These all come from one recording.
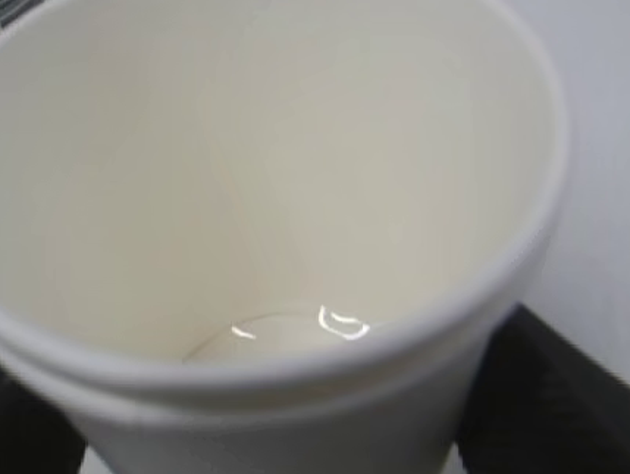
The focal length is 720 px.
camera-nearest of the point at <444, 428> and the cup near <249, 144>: The point at <444, 428>.
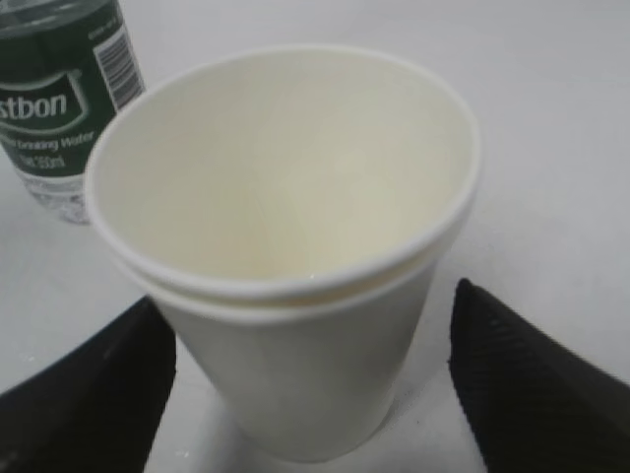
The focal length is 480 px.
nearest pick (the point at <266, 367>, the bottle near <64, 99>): The point at <266, 367>.
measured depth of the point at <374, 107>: 4 in.
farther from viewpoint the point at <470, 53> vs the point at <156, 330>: The point at <470, 53>.
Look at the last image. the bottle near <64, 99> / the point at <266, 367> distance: 5 in.
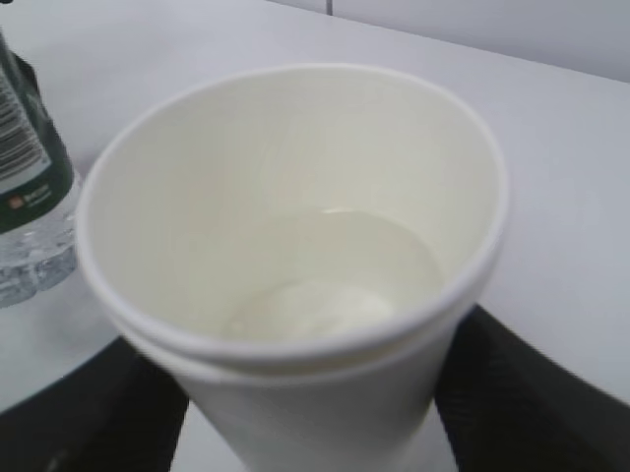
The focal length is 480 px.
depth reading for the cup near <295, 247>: 5 in.
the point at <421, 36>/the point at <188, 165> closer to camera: The point at <188, 165>.
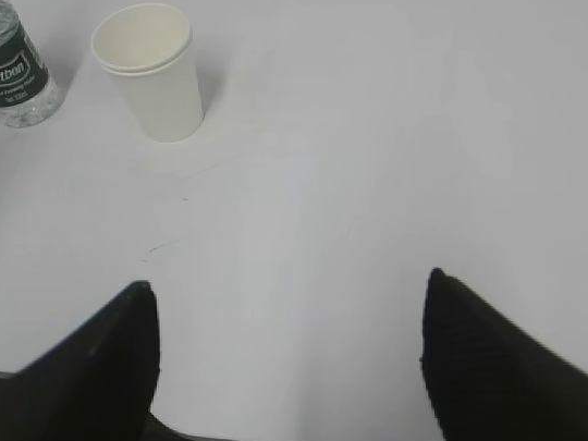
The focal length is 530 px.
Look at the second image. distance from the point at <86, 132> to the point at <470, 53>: 9 in.
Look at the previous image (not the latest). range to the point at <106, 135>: 13 in.
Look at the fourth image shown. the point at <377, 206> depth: 16 in.
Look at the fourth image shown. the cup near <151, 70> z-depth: 14 in.
